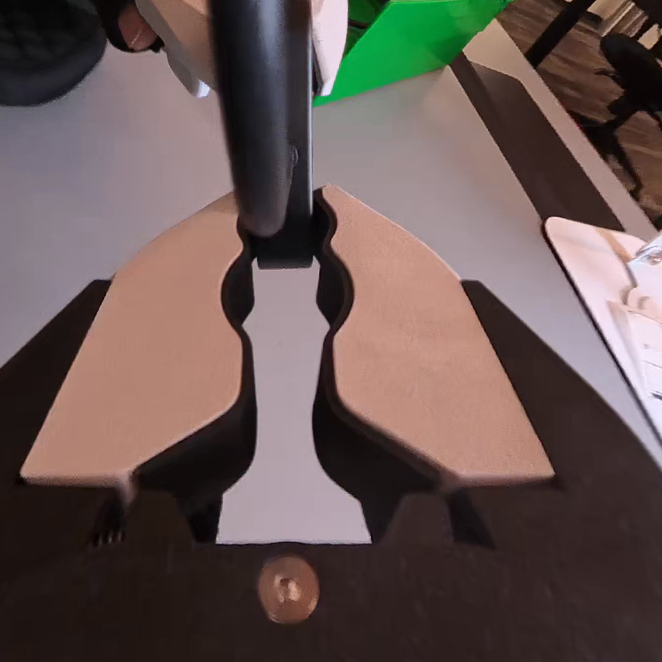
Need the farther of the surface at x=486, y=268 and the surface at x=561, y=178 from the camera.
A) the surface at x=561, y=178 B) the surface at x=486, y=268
A)
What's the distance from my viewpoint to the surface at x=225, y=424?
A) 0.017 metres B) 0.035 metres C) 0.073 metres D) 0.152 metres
C)
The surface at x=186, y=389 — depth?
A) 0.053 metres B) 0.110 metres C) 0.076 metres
C)
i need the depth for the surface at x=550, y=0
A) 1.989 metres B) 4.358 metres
B)
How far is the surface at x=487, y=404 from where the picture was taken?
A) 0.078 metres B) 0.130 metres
A)
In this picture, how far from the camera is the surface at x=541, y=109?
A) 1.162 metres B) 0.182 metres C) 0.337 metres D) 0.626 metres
D)
